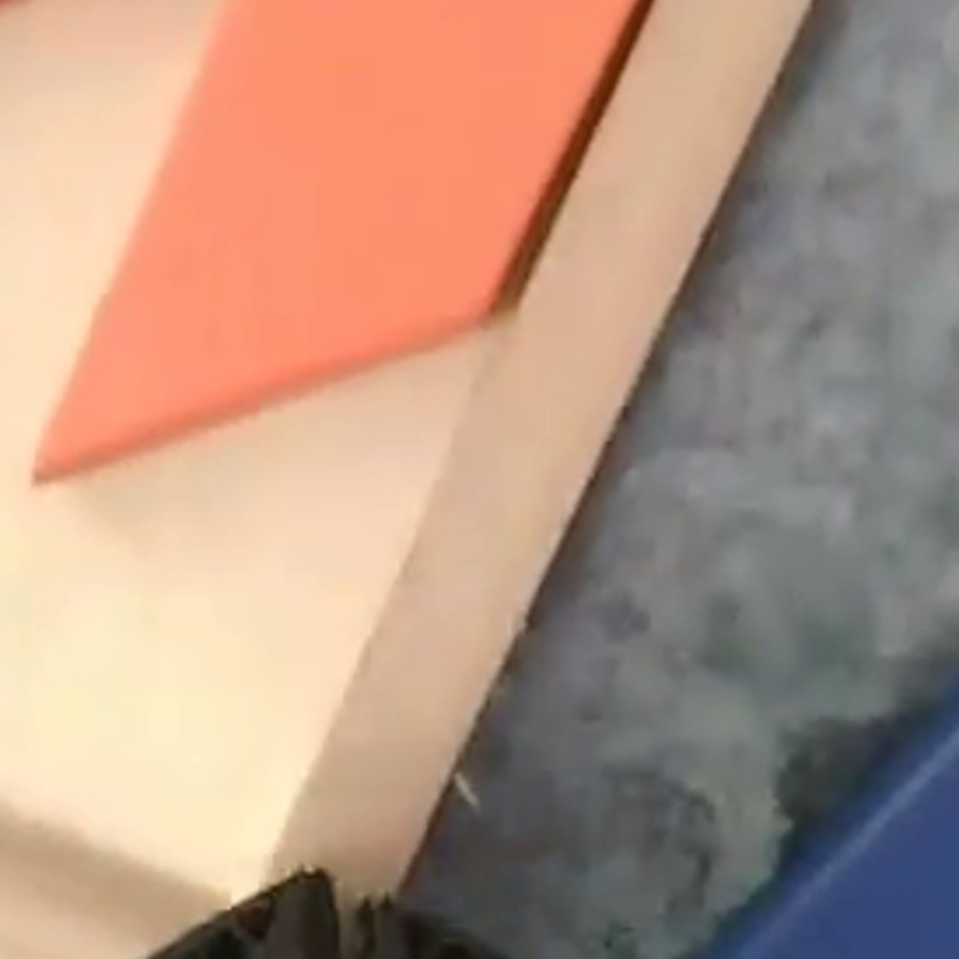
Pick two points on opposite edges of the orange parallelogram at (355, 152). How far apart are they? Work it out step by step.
Physical span ≈ 2.6 cm
Edges: (196, 77), (531, 236)
Span in the image = √((531 - 196)² + (236 - 77)²) = 371 px
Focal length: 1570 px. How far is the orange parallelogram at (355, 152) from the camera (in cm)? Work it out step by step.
Distance from the camera = focal length · physical span / span in the image = 1570 · 2.6 / 371 = 11.0 cm
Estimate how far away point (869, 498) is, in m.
0.12
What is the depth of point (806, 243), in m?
0.12
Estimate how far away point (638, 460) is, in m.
0.12
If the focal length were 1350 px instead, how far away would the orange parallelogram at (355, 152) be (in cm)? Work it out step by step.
Distance from the camera = focal length · physical span / span in the image = 1350 · 2.6 / 371 = 9.5 cm
